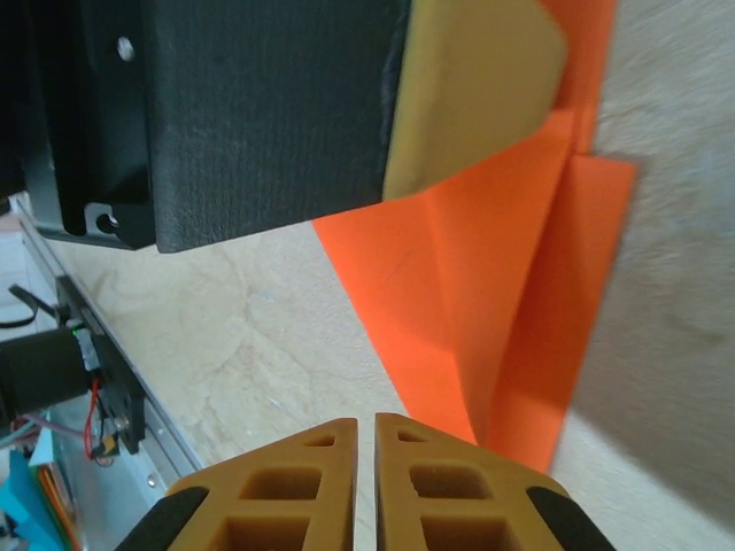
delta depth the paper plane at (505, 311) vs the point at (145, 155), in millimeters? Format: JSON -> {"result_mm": 34}
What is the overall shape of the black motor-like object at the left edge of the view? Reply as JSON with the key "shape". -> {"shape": "cylinder"}
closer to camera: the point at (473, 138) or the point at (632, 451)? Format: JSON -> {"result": "point at (473, 138)"}
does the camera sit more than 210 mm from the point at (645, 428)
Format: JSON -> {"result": false}
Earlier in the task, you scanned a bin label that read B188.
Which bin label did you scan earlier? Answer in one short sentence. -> The bin label you scanned earlier was B188.
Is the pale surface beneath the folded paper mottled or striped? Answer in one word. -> Mottled
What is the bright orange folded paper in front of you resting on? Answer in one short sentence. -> It is resting on a flat, pale beige surface with a stone-like look.
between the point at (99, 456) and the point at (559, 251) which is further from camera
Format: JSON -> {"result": "point at (99, 456)"}
